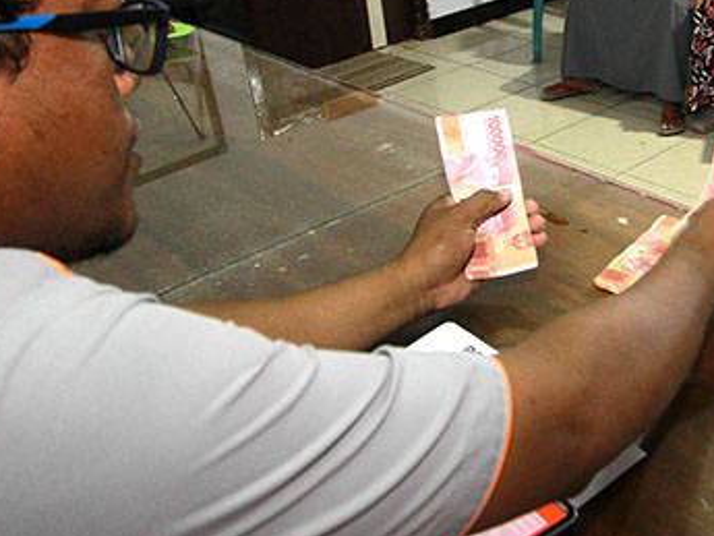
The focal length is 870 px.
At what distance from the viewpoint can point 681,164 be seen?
321cm

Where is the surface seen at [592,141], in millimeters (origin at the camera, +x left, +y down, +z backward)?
(-993, -528, -3487)

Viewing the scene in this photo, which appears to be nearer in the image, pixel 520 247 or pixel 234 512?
pixel 234 512

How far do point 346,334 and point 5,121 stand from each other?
0.48m

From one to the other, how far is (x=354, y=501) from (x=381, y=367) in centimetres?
8

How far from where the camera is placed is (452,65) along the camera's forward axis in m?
4.44

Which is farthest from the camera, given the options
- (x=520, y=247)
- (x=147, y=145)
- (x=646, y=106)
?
(x=646, y=106)

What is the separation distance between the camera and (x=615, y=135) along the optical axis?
11.6 feet

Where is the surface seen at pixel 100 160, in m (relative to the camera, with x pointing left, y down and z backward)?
(0.19, -0.09, -0.70)

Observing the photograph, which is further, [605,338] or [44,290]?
[605,338]

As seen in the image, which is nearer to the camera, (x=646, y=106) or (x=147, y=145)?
(x=147, y=145)

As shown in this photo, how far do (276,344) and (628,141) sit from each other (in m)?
3.19

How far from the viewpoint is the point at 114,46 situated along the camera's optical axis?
26.8 inches

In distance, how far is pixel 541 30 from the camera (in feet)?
14.3

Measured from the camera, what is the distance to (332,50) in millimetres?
4581

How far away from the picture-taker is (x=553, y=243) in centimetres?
118

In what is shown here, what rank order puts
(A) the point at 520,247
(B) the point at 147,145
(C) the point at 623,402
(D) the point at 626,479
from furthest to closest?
(B) the point at 147,145, (A) the point at 520,247, (D) the point at 626,479, (C) the point at 623,402

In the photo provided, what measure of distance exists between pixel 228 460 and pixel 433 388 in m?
0.13

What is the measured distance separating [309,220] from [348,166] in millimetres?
191

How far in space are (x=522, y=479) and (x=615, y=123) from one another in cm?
332

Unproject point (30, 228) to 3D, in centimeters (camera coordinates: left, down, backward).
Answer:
(24, -3, -70)

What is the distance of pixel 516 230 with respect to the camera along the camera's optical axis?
1.16m

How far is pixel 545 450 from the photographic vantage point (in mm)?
604
